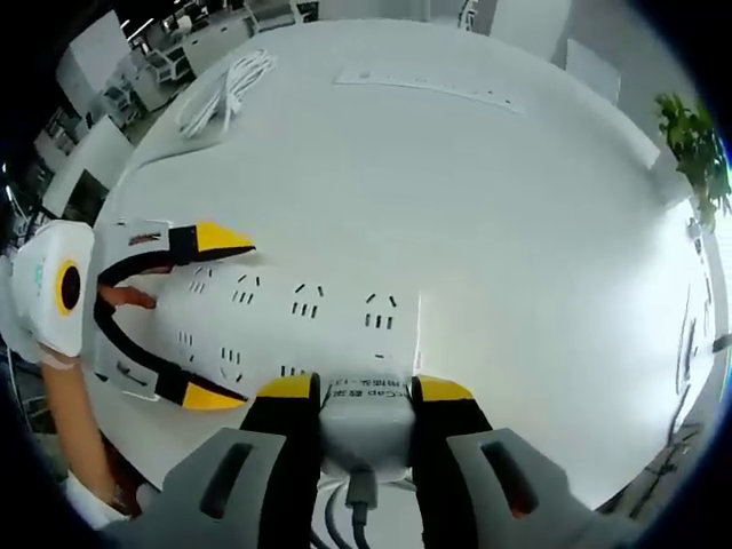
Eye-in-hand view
The white charger at column 366, row 421 and the long white slot cover at column 429, row 84 sit about 0.395 metres from each other.
In this image, the depth of the power strip at column 308, row 320 is roughly 0.146 metres.
From the camera's viewpoint, the closer of the long white slot cover at column 429, row 84 and the white charger at column 366, row 421 is the white charger.
The z-distance from the camera to the point at column 273, row 108 is 0.258 metres.
From the power strip at column 308, row 320 to the point at column 224, row 300 it is 0.064 metres.
